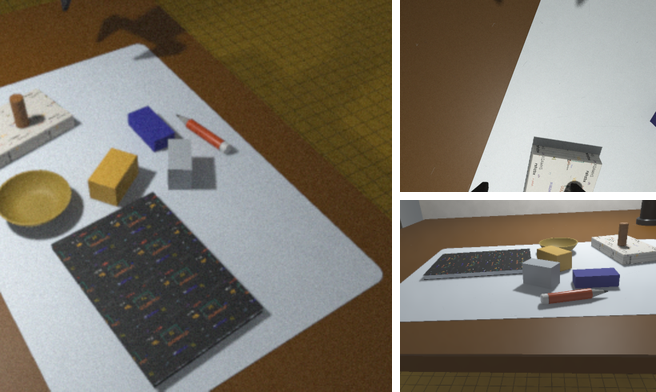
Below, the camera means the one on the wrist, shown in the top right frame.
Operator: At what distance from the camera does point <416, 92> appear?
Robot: 30.3 cm
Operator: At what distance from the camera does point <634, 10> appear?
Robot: 26.0 cm
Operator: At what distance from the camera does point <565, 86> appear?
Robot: 29.5 cm
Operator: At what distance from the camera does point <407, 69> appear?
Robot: 29.2 cm
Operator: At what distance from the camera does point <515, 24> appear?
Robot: 27.0 cm
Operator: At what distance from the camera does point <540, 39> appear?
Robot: 27.4 cm
